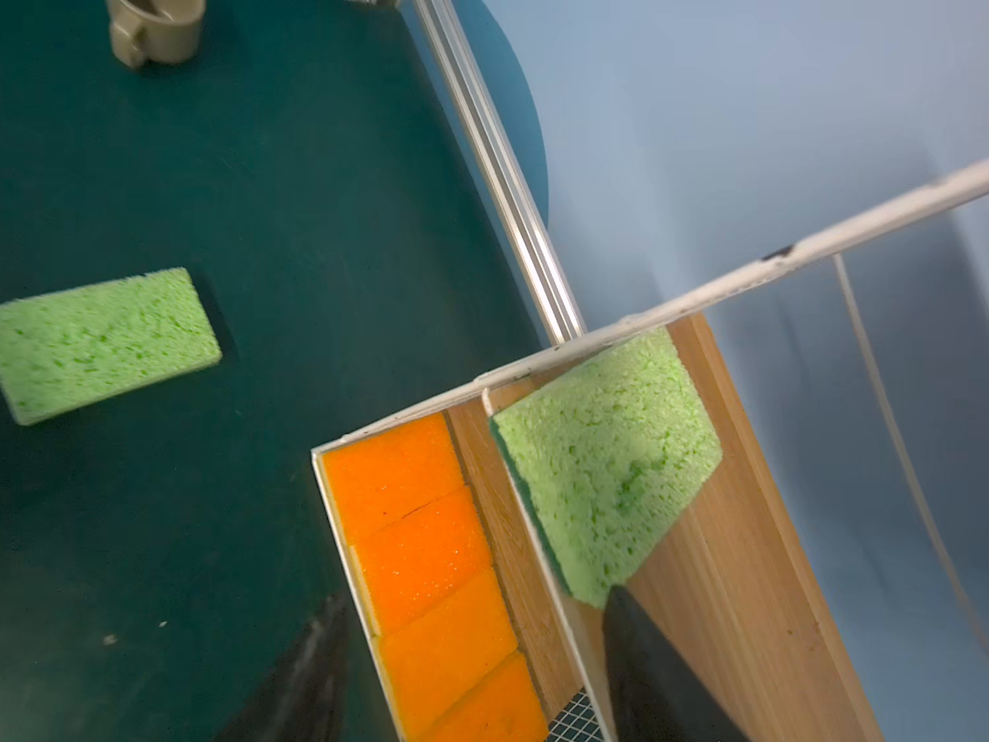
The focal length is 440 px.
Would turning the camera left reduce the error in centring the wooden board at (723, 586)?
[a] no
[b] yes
[a]
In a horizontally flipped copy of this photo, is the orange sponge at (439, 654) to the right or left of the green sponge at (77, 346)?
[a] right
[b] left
[b]
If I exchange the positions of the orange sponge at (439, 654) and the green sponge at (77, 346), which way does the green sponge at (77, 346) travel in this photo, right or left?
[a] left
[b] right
[b]
